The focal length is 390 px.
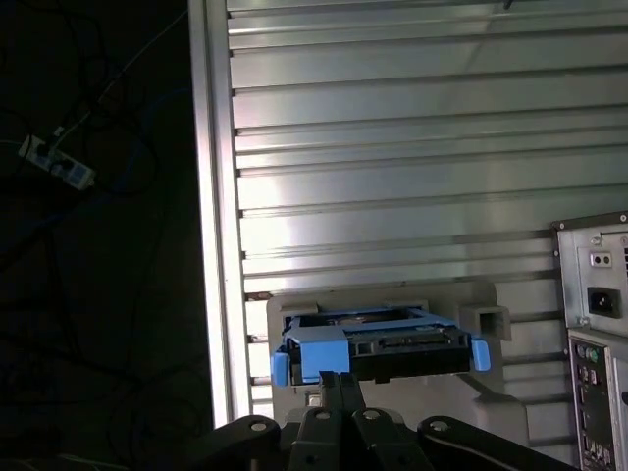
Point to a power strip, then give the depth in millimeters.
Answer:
(54, 162), 1184 millimeters

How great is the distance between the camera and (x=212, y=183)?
1.220 feet

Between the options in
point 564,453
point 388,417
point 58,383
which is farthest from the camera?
point 58,383

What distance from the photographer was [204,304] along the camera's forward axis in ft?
3.907

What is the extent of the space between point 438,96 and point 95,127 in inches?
46.14

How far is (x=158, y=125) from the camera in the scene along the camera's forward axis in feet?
3.980

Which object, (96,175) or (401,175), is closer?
(401,175)

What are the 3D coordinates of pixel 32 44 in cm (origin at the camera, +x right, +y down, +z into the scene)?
(-88.3, -61.5, 120.5)

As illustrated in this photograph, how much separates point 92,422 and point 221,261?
1.126 m

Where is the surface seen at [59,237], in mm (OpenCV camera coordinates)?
(-785, -8, 1184)

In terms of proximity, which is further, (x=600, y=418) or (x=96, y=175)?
(x=96, y=175)

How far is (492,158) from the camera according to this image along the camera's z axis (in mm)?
379

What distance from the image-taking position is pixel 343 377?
0.494 ft

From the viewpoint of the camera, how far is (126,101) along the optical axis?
121.2 centimetres

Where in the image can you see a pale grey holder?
(486,323)

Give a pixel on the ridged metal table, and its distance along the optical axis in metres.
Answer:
(392,147), 0.378 metres

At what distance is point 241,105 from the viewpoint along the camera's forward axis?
37.7cm

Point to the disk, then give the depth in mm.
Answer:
(382, 346), 215 mm

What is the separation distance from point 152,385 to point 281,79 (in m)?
1.102

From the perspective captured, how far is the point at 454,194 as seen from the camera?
377 mm

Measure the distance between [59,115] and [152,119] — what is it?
0.288 metres
